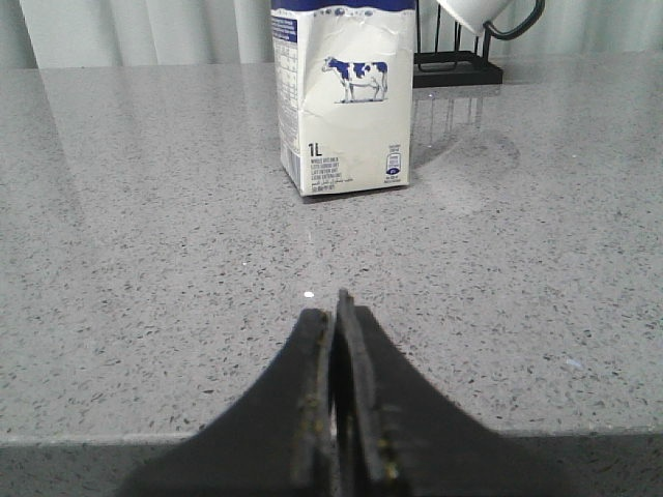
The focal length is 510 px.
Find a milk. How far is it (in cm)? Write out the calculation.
Location: (344, 98)
Endpoints: (278, 98), (412, 98)
Size in the image = 412 - 278 = 134 px
Actual size ≈ 8.6 cm
Depth = focal length × actual size / size in the image = 510 × 8.6 / 134 = 32.7 cm
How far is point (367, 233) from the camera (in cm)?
29.0
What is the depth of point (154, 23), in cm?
71.3
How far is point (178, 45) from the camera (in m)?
0.730
